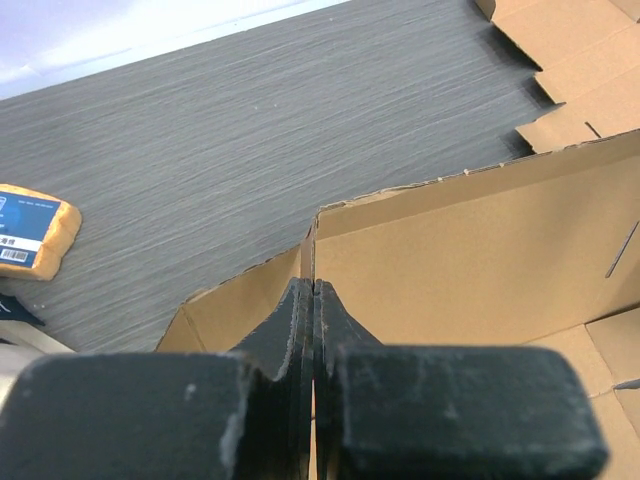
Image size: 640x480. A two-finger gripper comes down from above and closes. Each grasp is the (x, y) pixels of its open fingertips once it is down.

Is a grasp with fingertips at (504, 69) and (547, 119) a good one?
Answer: No

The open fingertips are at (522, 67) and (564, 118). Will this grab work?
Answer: Yes

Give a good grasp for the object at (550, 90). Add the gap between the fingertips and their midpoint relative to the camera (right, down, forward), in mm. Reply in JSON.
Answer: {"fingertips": [[524, 65], [563, 118]], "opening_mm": 82, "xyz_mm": [259, -176, 452]}

